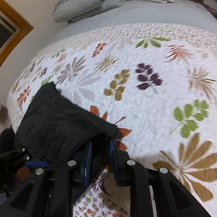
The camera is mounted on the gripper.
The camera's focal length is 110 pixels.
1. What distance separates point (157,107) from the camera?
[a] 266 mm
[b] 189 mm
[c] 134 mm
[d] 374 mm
b
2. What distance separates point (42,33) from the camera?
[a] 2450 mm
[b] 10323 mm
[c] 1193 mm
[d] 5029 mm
c
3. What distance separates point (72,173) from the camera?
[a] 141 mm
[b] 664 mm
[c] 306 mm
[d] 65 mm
d
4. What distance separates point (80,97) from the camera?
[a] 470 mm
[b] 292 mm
b
